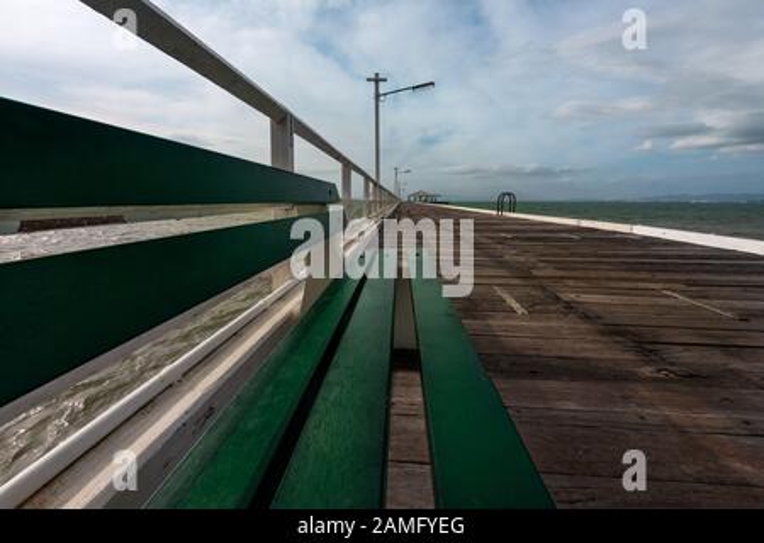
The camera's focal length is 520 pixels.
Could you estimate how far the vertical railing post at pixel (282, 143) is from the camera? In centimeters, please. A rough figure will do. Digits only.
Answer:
245
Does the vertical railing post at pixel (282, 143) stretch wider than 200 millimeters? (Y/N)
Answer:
N
